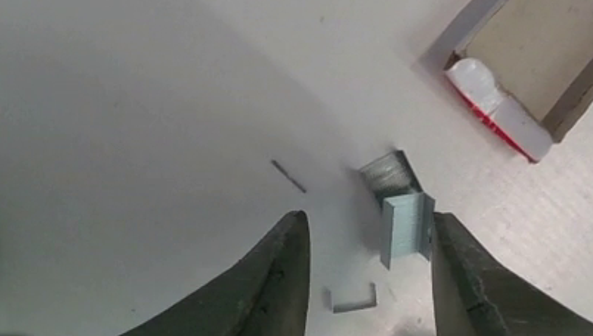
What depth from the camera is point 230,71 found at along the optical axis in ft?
0.553

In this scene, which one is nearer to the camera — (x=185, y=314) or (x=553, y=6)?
(x=185, y=314)

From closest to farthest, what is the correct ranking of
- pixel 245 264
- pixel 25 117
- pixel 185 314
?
pixel 185 314, pixel 245 264, pixel 25 117

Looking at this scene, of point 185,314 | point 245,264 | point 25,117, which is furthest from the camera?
point 25,117

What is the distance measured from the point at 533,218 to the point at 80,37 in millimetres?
131

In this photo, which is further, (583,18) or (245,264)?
(583,18)

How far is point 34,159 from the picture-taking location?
0.545 ft

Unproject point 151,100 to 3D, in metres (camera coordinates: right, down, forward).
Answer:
(-0.036, -0.017, 0.168)

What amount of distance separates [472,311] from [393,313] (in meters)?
0.091

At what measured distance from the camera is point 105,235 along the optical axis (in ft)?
0.552

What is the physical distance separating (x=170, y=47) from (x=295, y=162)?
0.044 m

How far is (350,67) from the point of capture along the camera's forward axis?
17.1 centimetres

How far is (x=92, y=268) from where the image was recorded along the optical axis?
6.63 inches

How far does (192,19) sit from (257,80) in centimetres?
2.2

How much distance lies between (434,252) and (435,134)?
0.051 meters

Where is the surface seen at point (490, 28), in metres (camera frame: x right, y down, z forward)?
(0.055, -0.039, 0.173)

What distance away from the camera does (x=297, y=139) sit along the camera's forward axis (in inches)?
6.72

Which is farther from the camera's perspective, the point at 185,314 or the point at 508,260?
the point at 508,260

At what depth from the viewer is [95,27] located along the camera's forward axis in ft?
0.544

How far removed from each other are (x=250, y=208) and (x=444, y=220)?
0.188 feet

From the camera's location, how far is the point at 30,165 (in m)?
0.166

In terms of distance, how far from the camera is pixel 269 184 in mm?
171

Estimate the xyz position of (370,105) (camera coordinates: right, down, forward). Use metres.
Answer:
(0.021, -0.017, 0.172)
